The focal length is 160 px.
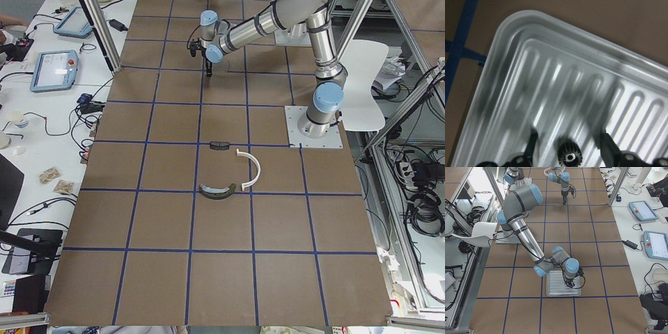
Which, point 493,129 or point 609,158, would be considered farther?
point 493,129

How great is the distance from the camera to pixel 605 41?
0.14m

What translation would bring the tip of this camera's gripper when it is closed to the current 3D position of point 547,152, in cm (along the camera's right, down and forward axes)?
(-2.1, 0.8, -0.7)

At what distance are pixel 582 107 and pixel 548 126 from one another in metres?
0.04

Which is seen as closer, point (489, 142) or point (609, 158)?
point (609, 158)

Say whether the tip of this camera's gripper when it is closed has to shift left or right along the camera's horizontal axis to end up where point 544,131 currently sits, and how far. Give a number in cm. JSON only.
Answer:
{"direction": "left", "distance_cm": 2.4}

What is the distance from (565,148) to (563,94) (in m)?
0.05

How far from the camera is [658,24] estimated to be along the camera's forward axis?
0.446ft

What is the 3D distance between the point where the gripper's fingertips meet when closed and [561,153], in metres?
0.02

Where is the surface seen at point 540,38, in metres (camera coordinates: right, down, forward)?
(-0.014, -0.037, 0.134)

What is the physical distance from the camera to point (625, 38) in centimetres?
13.7

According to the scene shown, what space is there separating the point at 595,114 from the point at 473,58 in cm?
11.8

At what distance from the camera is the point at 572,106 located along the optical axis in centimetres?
14.5

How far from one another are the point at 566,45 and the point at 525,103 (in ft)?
0.20

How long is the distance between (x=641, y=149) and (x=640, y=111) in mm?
39

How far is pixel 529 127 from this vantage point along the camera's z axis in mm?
148

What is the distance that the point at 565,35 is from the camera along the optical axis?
132mm

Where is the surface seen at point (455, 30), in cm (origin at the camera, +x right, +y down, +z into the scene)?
(-8.5, -4.4, 13.4)

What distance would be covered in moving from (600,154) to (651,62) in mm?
95

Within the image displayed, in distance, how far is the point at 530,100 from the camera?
0.14 m

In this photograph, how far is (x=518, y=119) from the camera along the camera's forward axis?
0.481ft

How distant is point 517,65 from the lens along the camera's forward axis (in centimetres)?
13.8

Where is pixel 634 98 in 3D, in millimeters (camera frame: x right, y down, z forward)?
(69, 13, 145)
